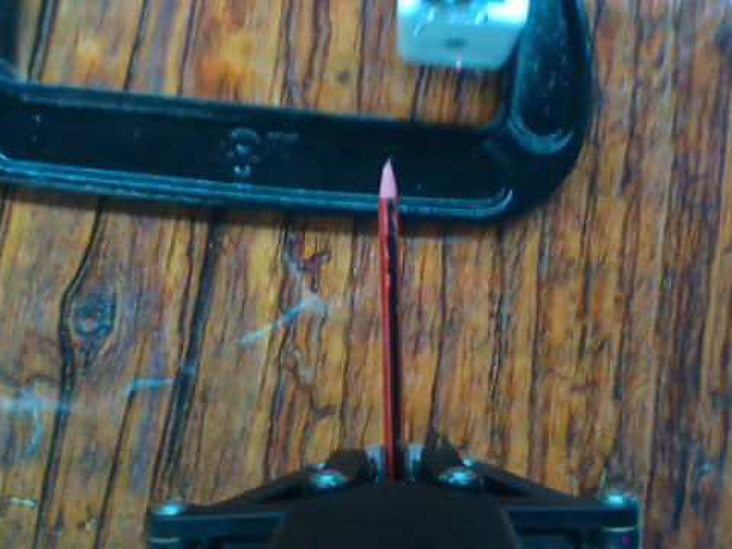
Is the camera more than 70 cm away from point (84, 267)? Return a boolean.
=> false
